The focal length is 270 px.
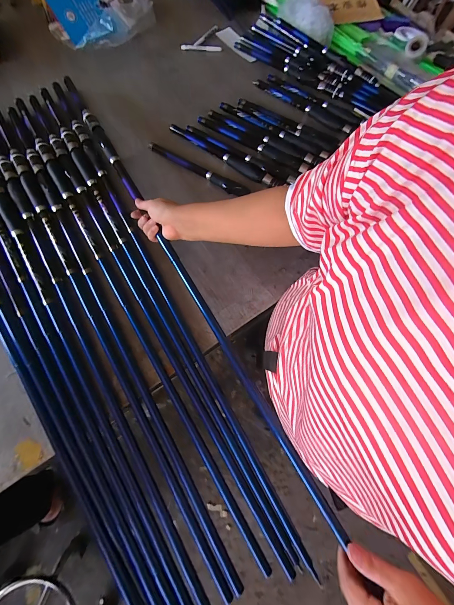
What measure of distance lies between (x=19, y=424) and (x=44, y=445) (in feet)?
0.179

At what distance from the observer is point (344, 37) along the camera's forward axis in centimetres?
66.7

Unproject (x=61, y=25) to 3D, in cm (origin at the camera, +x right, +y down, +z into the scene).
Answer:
(-46.3, -78.0, 64.3)

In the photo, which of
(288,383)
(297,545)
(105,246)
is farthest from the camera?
(105,246)

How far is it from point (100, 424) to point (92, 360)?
104mm

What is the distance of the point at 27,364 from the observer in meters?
0.491

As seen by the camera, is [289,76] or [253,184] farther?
[289,76]

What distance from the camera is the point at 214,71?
67.5cm

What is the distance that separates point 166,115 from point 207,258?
0.456 meters

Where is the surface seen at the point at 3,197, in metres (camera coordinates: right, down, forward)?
(-0.462, -0.223, 0.538)

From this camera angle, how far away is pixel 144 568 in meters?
0.455

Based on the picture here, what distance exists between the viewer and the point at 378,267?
0.651 feet

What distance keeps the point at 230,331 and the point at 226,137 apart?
1.545ft

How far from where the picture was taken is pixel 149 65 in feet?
2.203

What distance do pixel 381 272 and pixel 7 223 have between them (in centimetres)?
66.8

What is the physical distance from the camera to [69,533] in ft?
3.804

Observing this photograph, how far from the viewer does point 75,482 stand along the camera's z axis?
46.6 cm

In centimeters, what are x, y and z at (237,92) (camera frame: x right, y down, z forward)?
(2.9, -58.6, 65.5)

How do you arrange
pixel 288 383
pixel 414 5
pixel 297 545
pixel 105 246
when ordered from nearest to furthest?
pixel 288 383 < pixel 297 545 < pixel 105 246 < pixel 414 5

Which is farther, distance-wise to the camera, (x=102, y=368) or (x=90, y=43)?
(x=90, y=43)

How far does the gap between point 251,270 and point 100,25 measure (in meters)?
0.807

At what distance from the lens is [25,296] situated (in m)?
0.508

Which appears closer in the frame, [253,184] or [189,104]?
[253,184]
